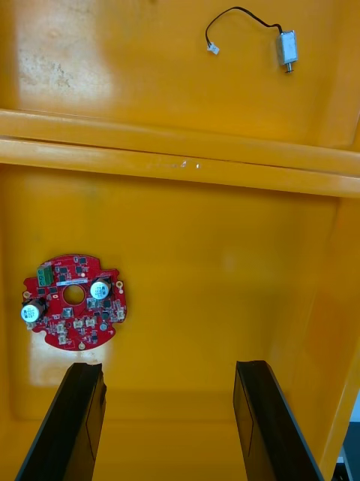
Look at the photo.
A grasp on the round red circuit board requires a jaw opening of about 9 cm.
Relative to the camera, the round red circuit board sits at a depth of 27 cm.
